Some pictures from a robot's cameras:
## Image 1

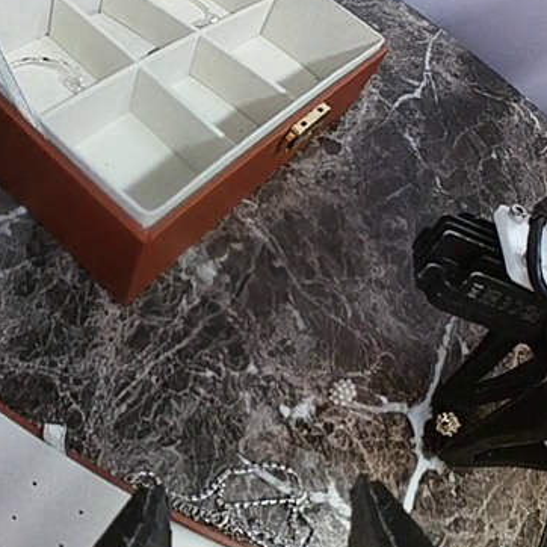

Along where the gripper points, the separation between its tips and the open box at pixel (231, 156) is 145 mm.
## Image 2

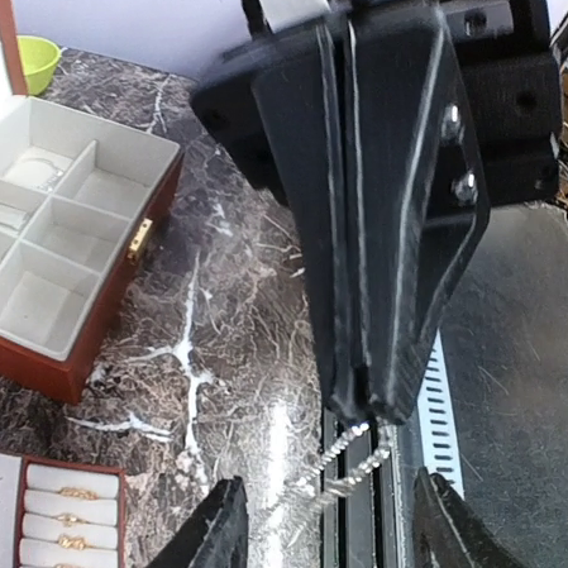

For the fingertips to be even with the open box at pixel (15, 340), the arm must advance 103 mm.
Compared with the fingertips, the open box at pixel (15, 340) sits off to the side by 174 mm left.
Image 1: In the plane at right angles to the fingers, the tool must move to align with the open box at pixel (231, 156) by 10 mm left and 29 mm up.
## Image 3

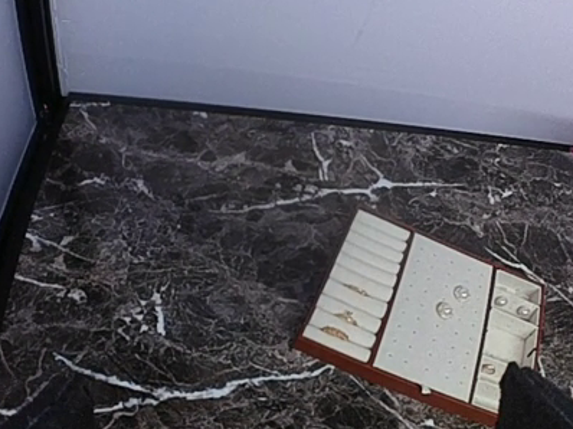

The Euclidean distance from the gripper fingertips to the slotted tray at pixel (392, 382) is 307 mm.
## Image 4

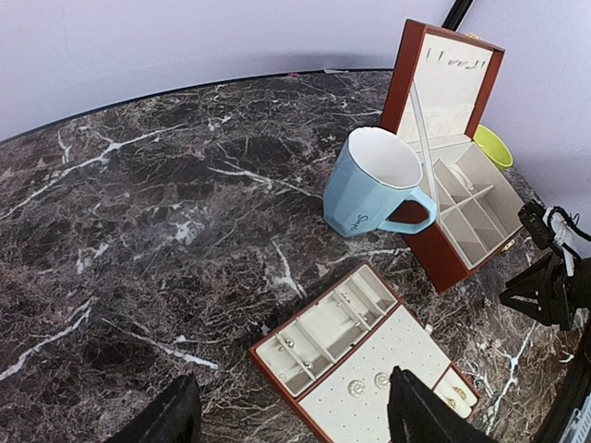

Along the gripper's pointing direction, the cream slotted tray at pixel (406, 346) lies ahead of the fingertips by 147 mm.
